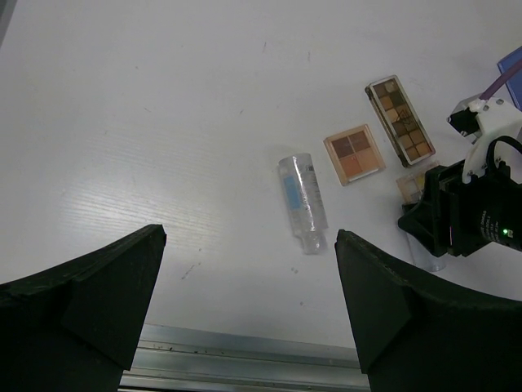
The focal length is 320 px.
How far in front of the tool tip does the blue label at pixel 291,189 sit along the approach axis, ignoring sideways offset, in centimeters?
16.9 cm

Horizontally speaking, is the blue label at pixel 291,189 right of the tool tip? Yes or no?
yes

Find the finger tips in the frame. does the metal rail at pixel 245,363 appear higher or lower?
lower

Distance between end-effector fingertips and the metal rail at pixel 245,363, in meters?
0.279 m

